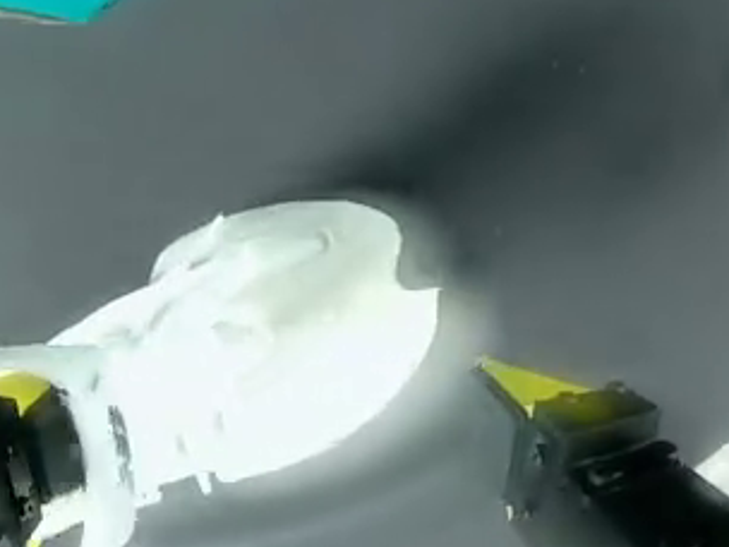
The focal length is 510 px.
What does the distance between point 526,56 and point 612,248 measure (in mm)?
94

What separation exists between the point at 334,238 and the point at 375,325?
0.101 feet

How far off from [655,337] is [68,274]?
0.985ft

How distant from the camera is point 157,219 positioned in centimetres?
21.6

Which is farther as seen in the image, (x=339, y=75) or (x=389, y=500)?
(x=389, y=500)

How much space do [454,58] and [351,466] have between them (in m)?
0.20

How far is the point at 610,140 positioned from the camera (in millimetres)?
196

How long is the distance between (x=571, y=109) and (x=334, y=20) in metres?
0.11

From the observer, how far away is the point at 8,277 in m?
0.23

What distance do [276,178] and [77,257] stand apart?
11.3 centimetres

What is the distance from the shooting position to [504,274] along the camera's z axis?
0.22 meters

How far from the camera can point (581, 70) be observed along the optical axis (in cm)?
18.6

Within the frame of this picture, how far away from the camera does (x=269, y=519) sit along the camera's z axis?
0.907ft

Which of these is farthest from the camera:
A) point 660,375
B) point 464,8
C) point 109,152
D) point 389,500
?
point 389,500

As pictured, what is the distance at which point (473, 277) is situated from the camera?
8.61 inches

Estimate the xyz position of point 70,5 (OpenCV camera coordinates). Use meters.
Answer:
(-0.121, -0.108, 0.163)

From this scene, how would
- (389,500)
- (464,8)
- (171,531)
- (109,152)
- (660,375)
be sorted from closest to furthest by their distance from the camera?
(464,8) → (109,152) → (660,375) → (389,500) → (171,531)

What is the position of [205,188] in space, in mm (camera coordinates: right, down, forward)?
(-69, -36, 210)

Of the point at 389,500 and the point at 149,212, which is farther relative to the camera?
the point at 389,500

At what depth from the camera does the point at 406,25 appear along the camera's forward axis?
183mm

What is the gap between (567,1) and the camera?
17.6cm

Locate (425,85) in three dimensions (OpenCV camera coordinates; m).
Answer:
(0.026, -0.074, 0.192)

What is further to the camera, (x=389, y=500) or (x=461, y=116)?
(x=389, y=500)
